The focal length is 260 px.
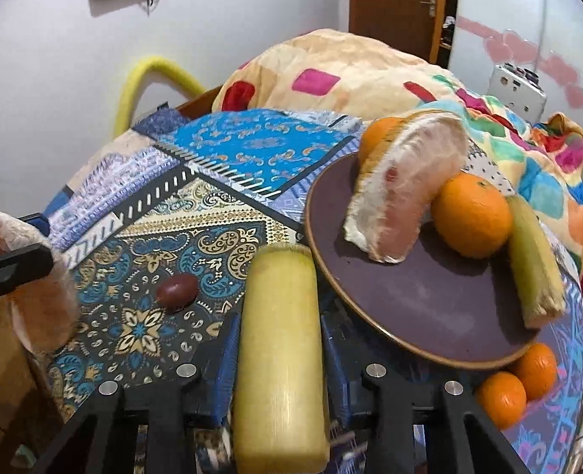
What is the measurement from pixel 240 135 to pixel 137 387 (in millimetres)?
265

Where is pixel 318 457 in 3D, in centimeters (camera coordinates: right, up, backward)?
(1.0, -7.2, -6.4)

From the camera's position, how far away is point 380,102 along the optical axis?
0.428 metres

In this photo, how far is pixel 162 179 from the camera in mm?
225

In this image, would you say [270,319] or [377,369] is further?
[270,319]

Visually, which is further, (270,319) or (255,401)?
(270,319)

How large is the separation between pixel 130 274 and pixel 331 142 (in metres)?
0.218

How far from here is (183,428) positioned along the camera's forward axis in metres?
0.050

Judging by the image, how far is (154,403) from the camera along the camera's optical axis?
55 millimetres

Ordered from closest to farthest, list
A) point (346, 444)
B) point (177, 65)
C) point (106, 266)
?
point (346, 444) → point (106, 266) → point (177, 65)

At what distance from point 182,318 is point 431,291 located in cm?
14.6

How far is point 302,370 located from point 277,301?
32 mm

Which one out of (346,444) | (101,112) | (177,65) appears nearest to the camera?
(346,444)

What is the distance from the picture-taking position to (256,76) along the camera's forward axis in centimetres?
57.0

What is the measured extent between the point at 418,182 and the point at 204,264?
13.9 cm

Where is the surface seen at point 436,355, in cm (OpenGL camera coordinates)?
(6.6, -5.2, -9.7)

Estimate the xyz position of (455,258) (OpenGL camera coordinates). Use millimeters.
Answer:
(113, -13, -156)

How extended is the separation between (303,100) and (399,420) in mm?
532

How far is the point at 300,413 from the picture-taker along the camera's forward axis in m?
0.072

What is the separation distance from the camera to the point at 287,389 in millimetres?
78

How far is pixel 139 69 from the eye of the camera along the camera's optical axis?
832 mm

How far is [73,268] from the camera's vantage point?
15.5cm

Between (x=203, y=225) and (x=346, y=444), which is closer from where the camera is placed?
(x=346, y=444)
